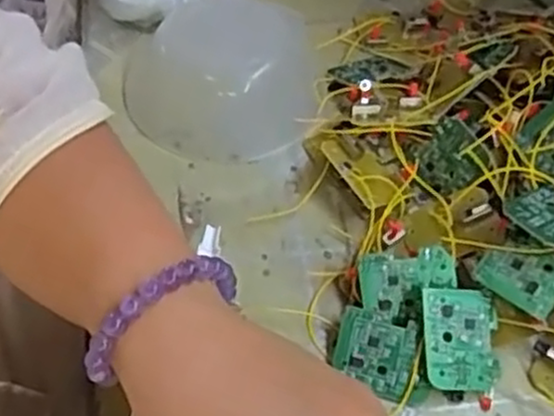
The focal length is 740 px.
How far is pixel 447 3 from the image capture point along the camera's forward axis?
0.47 meters

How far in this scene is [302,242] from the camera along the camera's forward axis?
36.5cm

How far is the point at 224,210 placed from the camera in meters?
0.37

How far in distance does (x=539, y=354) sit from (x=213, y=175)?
17.4 cm

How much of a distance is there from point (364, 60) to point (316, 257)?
0.466 feet

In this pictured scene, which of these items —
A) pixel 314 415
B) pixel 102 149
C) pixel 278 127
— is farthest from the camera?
pixel 278 127

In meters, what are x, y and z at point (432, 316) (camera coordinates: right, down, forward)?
(0.066, 0.046, 0.326)

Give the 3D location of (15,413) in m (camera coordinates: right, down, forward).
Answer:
(-0.148, 0.116, 0.410)

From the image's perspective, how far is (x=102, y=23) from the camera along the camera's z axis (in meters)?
0.44

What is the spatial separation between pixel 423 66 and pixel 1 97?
24.0cm

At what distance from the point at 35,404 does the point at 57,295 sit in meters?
0.17

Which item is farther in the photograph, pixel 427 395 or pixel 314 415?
pixel 427 395

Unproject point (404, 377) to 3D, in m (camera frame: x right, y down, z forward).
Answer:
(0.053, 0.072, 0.322)

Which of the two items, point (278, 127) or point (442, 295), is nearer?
point (442, 295)

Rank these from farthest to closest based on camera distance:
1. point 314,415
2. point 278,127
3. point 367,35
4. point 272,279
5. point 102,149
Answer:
point 367,35 → point 278,127 → point 272,279 → point 102,149 → point 314,415

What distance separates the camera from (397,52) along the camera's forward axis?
45.4 cm

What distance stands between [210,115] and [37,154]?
0.12m

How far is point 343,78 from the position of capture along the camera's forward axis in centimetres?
42.1

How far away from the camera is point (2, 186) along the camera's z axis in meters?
0.28

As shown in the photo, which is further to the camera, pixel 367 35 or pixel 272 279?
pixel 367 35

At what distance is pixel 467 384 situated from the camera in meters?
0.32

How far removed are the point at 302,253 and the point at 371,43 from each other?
15.6 cm

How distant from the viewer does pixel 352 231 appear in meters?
0.37
